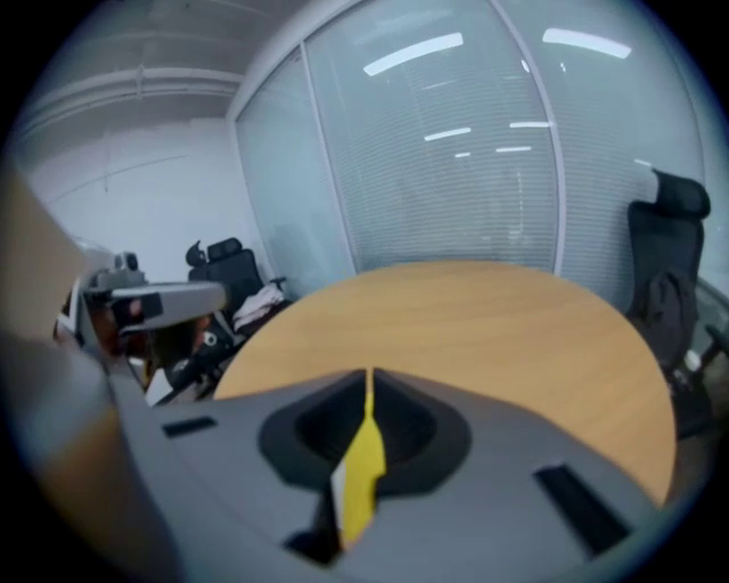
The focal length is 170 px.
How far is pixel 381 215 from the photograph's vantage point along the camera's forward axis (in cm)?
86.1

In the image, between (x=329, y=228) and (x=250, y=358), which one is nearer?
(x=250, y=358)

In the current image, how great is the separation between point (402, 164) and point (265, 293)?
152.9 centimetres

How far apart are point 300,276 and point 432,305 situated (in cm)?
132.6

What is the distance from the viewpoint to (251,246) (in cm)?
159.7

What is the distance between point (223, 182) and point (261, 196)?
1.785 feet

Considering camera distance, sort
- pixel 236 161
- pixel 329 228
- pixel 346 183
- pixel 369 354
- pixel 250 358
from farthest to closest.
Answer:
1. pixel 236 161
2. pixel 329 228
3. pixel 346 183
4. pixel 250 358
5. pixel 369 354

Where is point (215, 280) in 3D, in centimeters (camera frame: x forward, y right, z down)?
(129.7, -142.3, -6.9)

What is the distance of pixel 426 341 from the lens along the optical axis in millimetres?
321

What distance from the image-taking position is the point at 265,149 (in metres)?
1.050

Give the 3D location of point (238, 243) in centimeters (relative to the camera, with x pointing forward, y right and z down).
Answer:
(142.8, -127.2, -44.3)

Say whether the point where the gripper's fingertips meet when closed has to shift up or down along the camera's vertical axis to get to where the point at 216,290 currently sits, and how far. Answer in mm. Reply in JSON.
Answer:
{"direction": "up", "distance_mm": 50}

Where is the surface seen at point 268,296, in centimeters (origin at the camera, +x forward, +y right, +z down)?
(144.9, -91.8, 7.9)

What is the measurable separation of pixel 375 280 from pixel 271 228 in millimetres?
1283

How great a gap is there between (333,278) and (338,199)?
56.5cm

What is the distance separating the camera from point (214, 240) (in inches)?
51.40

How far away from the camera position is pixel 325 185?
3.105ft

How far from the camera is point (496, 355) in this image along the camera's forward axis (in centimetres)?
23.9

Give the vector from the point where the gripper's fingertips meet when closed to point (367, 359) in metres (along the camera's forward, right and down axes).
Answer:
(0.202, 0.006, 0.081)

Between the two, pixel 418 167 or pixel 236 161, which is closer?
pixel 418 167

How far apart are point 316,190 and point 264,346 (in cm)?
98.7

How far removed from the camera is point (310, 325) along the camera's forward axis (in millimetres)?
471

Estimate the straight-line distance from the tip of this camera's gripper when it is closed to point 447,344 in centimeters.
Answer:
25.3

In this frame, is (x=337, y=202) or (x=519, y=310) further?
(x=337, y=202)

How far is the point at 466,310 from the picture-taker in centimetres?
37.8

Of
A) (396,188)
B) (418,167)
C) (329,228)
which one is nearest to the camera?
(418,167)

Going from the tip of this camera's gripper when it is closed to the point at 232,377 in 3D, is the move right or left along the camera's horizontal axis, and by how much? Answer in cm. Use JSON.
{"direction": "left", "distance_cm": 29.4}
